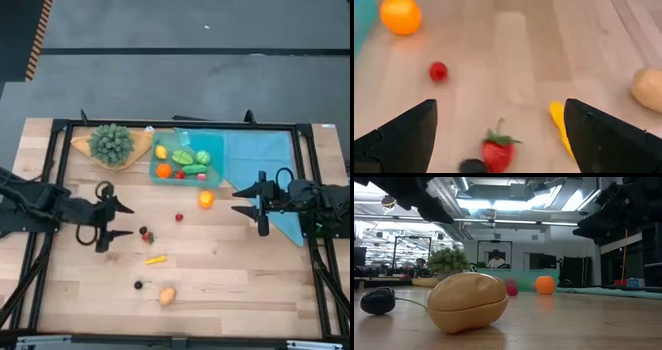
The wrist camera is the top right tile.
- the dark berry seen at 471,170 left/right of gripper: left
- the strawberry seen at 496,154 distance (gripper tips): 14 cm
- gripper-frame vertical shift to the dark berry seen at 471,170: 11 cm down
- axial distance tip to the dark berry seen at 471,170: 9 cm
